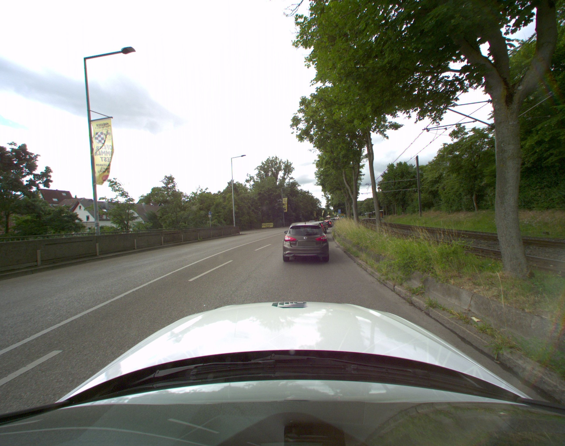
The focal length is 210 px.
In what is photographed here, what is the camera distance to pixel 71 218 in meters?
13.6

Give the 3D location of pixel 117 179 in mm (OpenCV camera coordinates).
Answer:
(-16056, -3902, 20035)

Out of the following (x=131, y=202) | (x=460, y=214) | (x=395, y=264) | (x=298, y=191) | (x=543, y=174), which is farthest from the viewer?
(x=298, y=191)

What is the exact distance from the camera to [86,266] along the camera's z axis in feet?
25.9

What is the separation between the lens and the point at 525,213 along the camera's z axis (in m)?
17.6

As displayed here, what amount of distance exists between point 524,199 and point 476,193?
5.15 m

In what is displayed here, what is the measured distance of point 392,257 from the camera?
20.0 feet

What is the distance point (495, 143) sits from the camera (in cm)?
371

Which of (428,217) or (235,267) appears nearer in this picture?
(235,267)

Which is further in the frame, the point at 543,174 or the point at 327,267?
the point at 543,174

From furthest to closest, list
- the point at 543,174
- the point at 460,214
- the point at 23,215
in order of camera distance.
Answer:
1. the point at 460,214
2. the point at 543,174
3. the point at 23,215

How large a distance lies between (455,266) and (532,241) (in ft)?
38.8

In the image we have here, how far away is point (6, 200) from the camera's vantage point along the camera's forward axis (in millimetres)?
12007

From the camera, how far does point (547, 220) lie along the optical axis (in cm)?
1440

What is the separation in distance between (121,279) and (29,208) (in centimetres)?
1236

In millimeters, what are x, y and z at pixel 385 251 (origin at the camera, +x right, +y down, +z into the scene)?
(3000, 893, 6398)

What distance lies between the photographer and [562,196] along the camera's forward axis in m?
14.6

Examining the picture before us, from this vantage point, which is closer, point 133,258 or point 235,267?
point 235,267

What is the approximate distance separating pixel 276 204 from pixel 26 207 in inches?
1649

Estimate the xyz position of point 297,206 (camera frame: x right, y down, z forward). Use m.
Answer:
(3.51, -4.65, 67.29)

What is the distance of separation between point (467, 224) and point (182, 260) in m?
24.8

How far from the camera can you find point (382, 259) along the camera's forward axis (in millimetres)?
5670

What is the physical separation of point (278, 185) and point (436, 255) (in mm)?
57523
